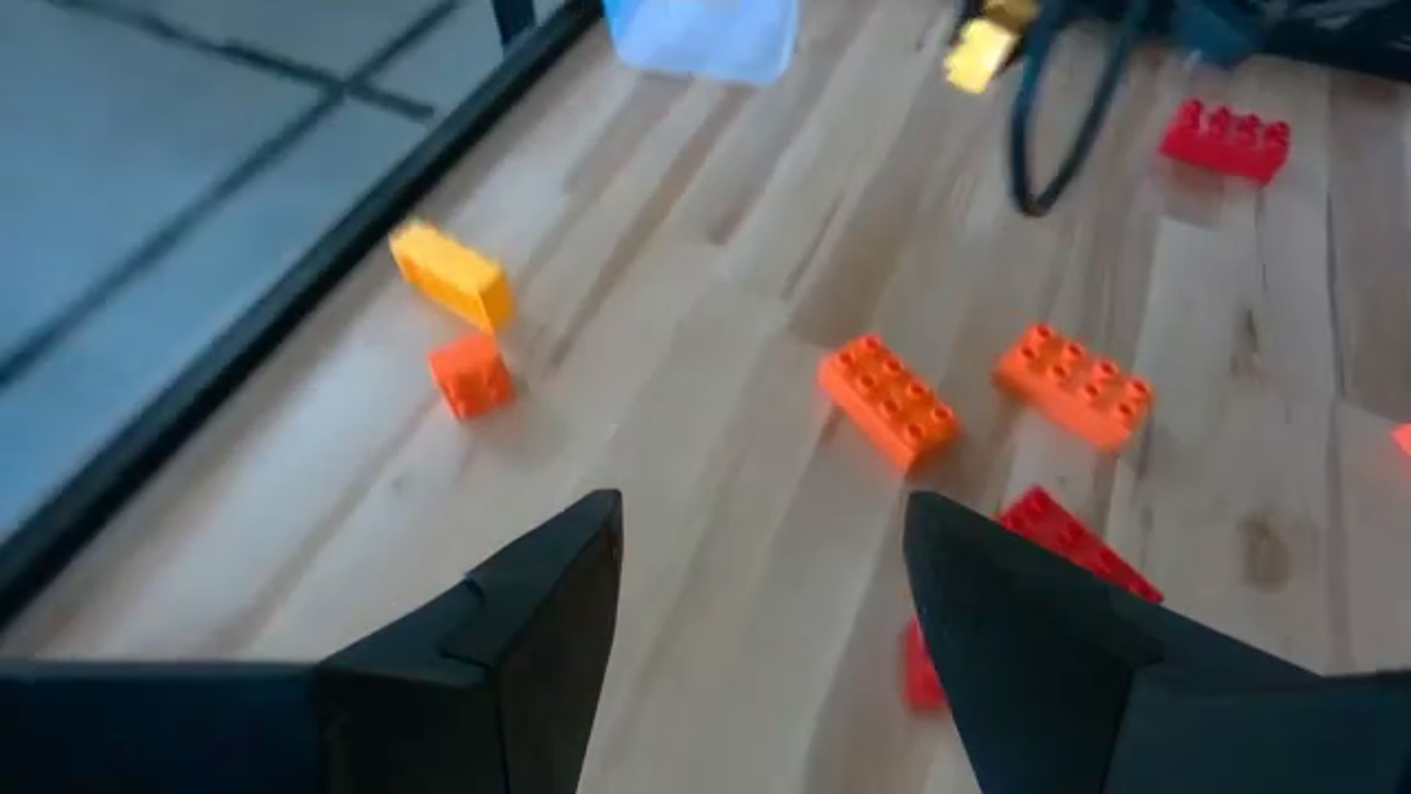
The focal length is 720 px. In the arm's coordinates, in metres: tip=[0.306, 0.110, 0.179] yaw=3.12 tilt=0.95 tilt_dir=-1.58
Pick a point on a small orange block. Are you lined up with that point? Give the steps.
Small orange block: at (885, 398)
Where the gripper would land if it went straight down: (752, 747)
Gap right in the picture ≈ 0.065 m
Gap up in the picture ≈ 0.143 m
Picture right, in the arm's axes = (cos(yaw), sin(yaw)) = (cos(3.12), sin(3.12)) = (-1.000, 0.022)
Picture up, in the arm's axes = (-sin(yaw), cos(yaw)) = (-0.022, -1.000)
Move = gap right × picture right + gap up × picture up = 0.065 × (-1.000, 0.022) + 0.143 × (-0.022, -1.000) = (-0.068, -0.142) m
New position = tip + move = (0.306, 0.110) + (-0.068, -0.142) = (0.238, -0.032) m
Length of the move = √((-0.068)² + (-0.142)²) = 0.157 m
Lined up (within 0.02 m)? 0.157 ≥ 0.02, so no
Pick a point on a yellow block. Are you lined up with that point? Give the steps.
Yellow block: at (448, 272)
Where the gripper would land if it went straight down: (752, 747)
Gap right in the picture ≈ -0.148 m
Gap up in the picture ≈ 0.214 m
Picture right, in the arm's axes = (cos(yaw), sin(yaw)) = (cos(3.12), sin(3.12)) = (-1.000, 0.022)
Picture up, in the arm's axes = (-sin(yaw), cos(yaw)) = (-0.022, -1.000)
Move = gap right × picture right + gap up × picture up = -0.148 × (-1.000, 0.022) + 0.214 × (-0.022, -1.000) = (0.143, -0.217) m
New position = tip + move = (0.306, 0.110) + (0.143, -0.217) = (0.449, -0.107) m
Length of the move = √(0.143² + (-0.217)²) = 0.260 m
Lined up (within 0.02 m)? 0.260 ≥ 0.02, so no
